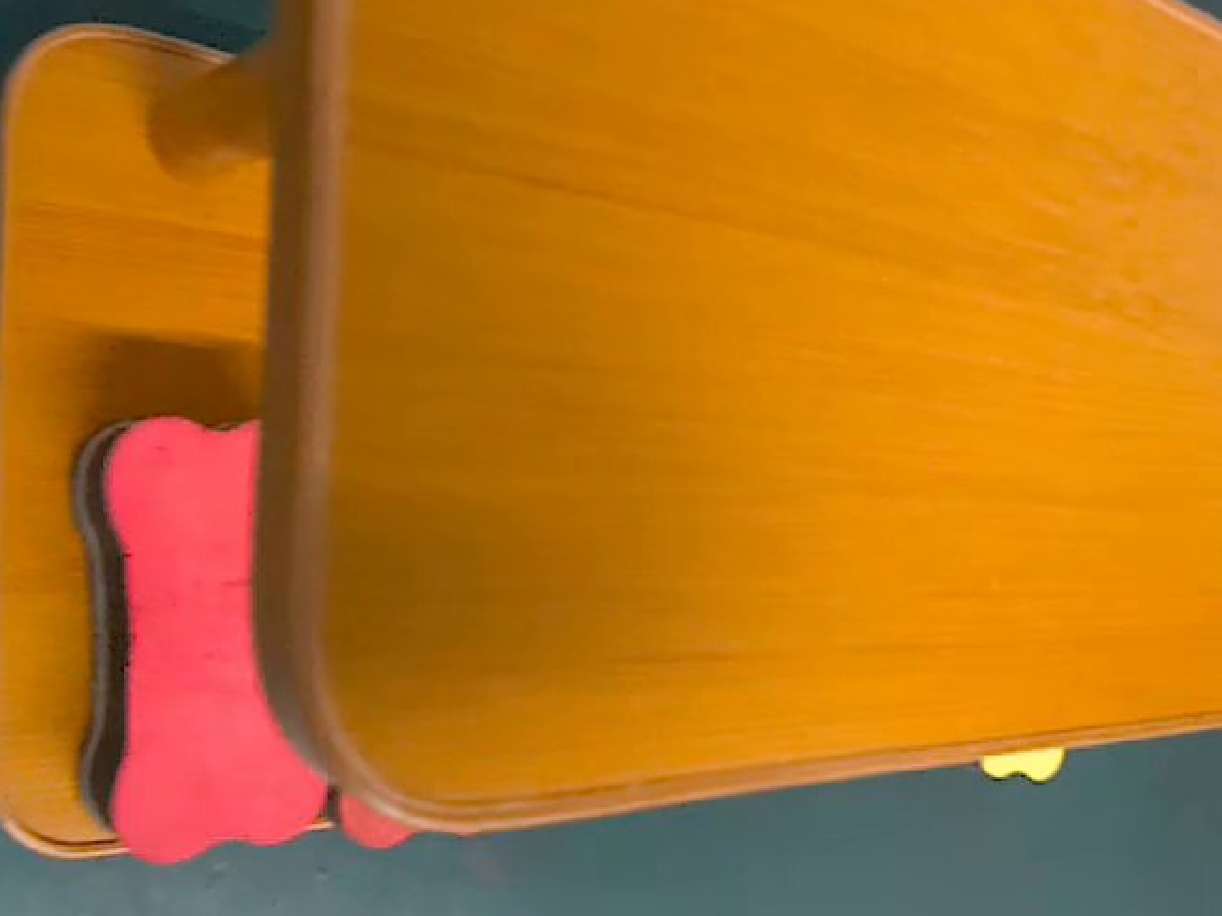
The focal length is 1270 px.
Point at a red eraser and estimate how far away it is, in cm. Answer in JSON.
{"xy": [192, 627], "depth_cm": 21.3}
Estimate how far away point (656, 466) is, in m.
0.126
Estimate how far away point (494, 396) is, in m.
0.114
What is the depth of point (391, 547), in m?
0.109
